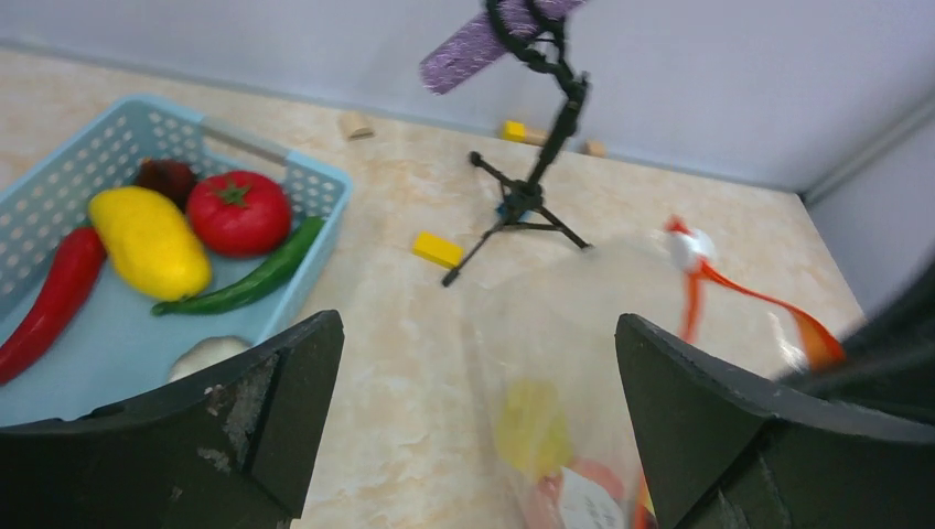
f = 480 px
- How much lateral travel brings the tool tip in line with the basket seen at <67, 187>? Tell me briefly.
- 326 millimeters left, roughly.
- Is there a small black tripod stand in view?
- Yes
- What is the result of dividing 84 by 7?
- Dividing 84 by 7 gives 12.
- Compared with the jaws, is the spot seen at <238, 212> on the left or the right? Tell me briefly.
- Easy: left.
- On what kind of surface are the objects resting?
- A beige, marble-patterned surface
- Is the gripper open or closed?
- Open
